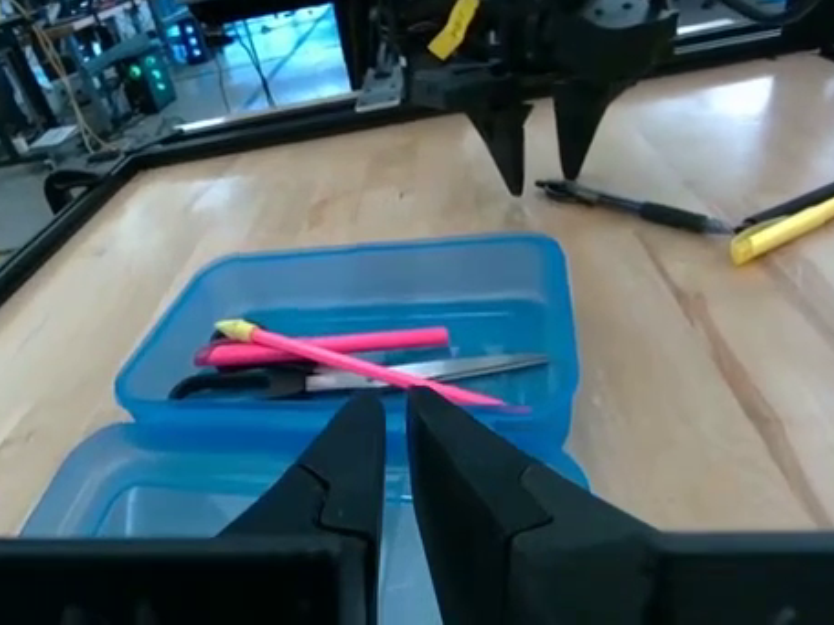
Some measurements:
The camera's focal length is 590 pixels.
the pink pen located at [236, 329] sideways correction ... Left by 6.3cm.
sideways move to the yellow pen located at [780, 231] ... Right by 23.7cm.
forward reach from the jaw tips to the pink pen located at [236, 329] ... 20.5cm.
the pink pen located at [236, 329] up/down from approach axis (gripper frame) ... Down by 7.0cm.
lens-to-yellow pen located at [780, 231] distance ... 32.5cm.
